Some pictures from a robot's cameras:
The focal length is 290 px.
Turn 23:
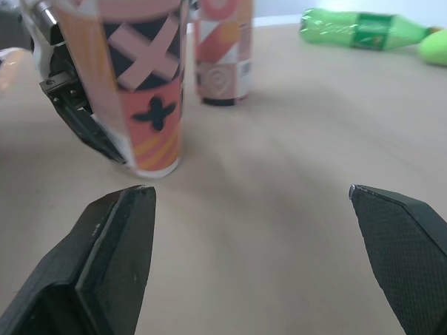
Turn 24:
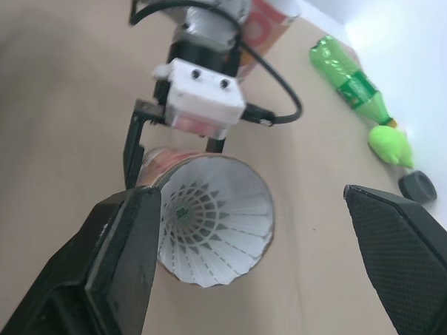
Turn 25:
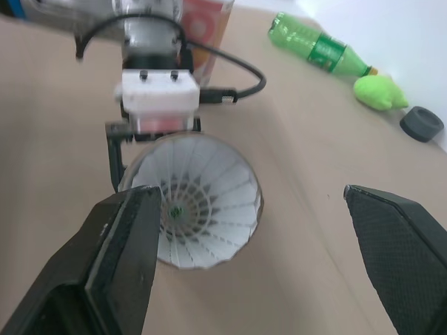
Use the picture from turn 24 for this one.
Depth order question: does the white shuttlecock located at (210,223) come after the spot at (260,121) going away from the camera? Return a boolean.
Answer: False
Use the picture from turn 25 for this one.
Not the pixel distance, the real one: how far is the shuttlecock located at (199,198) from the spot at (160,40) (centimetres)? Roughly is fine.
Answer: From the shuttlecock located at (199,198) to the spot at (160,40) it is 14 cm.
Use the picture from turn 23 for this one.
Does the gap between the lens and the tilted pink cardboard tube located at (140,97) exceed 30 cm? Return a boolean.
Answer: False
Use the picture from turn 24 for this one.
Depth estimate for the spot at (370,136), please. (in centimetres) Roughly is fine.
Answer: From the look of it, the spot at (370,136) is 57 cm from the camera.
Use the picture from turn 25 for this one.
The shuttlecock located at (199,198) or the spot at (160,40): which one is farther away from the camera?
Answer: From the camera's viewpoint, the farther of the shuttlecock located at (199,198) and the spot at (160,40) is the spot at (160,40).
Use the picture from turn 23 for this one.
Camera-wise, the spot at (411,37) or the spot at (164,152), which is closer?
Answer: From the camera's viewpoint, the closer of the spot at (411,37) and the spot at (164,152) is the spot at (164,152).
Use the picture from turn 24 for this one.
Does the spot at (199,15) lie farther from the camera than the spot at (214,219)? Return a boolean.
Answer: True
